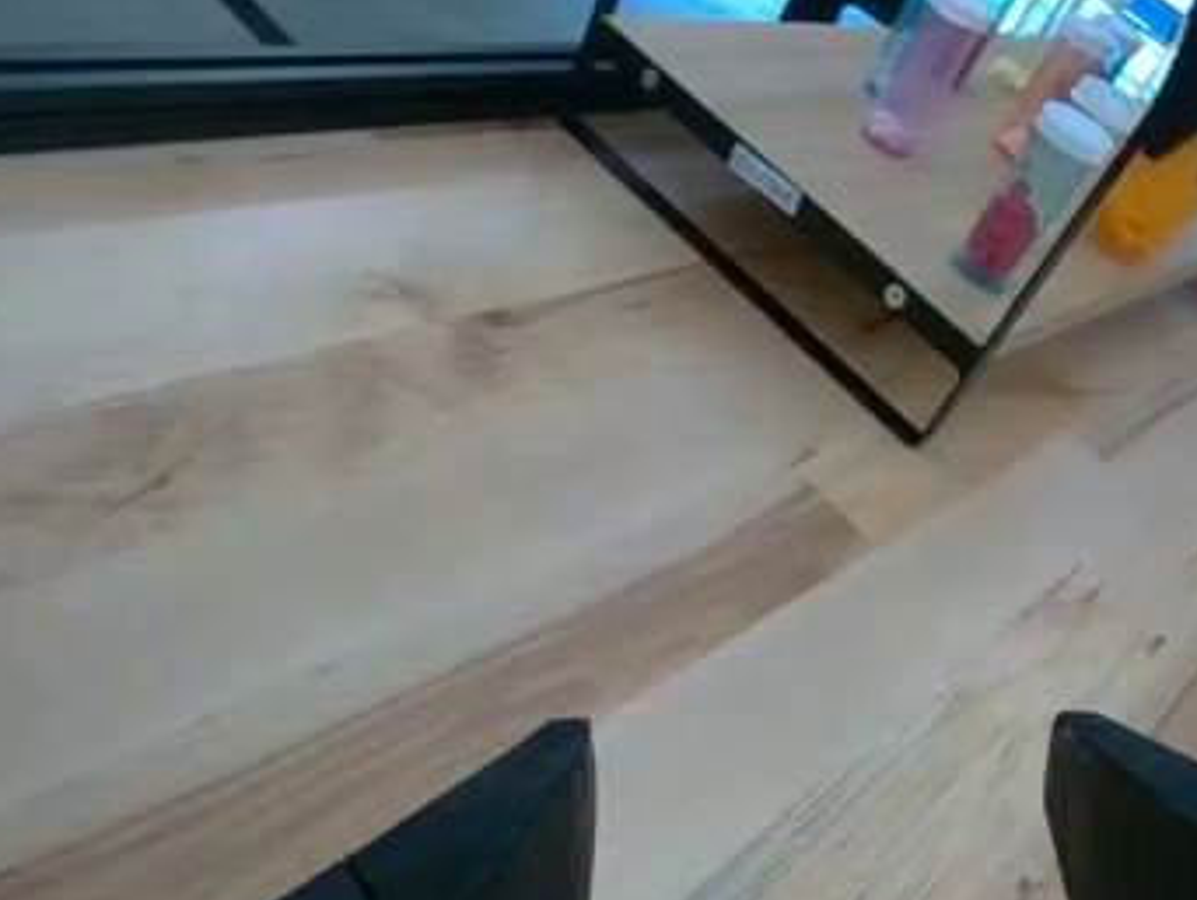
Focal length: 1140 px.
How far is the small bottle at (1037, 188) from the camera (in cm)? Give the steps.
Actual size ≈ 6.2 cm
Edges: (976, 281), (1085, 118)
Size in pixels = √((1085 - 976)² + (281 - 118)²) = 196 px
Distance = focal length × actual size / size in pixels = 1140 × 6.2 / 196 = 36.1 cm
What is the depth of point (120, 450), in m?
0.26
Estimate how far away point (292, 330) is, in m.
0.31
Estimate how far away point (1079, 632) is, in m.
0.37
